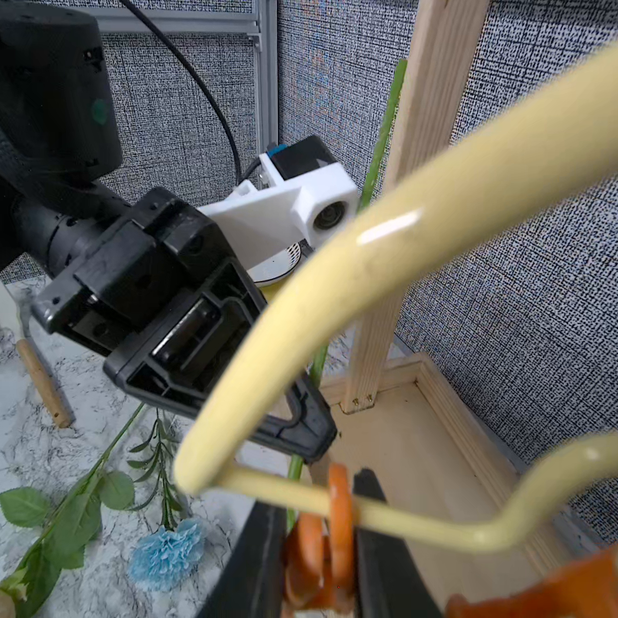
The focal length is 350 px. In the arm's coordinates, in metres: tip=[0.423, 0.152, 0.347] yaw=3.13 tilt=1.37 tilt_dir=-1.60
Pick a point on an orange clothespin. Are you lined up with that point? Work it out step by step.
Orange clothespin: at (320, 573)
Spot straight below the gripper: (319, 498)
Error right in the image ≈ 0.000 m
Error up in the image ≈ -0.019 m
Image right, in the arm's axes = (cos(yaw), sin(yaw)) = (cos(3.13), sin(3.13)) = (-1.000, 0.012)
Image up, in the arm's axes = (-sin(yaw), cos(yaw)) = (-0.012, -1.000)
Move = error right * image right + error up * image up = 0.000 * (-1.000, 0.012) + (-0.019) * (-0.012, -1.000) = (0.000, 0.019) m
New position = tip + move = (0.423, 0.152) + (0.000, 0.019) = (0.423, 0.171) m
Distance to move = sqrt(0.000^2 + 0.019^2) = 0.019 m
Lined up (within 0.02 m)? 0.019 < 0.02, so yes
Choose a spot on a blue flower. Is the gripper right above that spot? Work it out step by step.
Blue flower: at (169, 552)
Spot straight below the gripper: (319, 498)
Error right in the image ≈ -0.118 m
Error up in the image ≈ 0.077 m (measured parallel to the ground, though from here the point appears below the landing spot)
Image right, in the arm's axes = (cos(yaw), sin(yaw)) = (cos(3.13), sin(3.13)) = (-1.000, 0.012)
Image up, in the arm's axes = (-sin(yaw), cos(yaw)) = (-0.012, -1.000)
Move = error right * image right + error up * image up = -0.118 * (-1.000, 0.012) + 0.077 * (-0.012, -1.000) = (0.117, -0.078) m
New position = tip + move = (0.423, 0.152) + (0.117, -0.078) = (0.540, 0.074) m
Distance to move = sqrt(0.117^2 + (-0.078)^2) = 0.141 m
Lined up (within 0.02 m)? 0.141 >= 0.02, so no
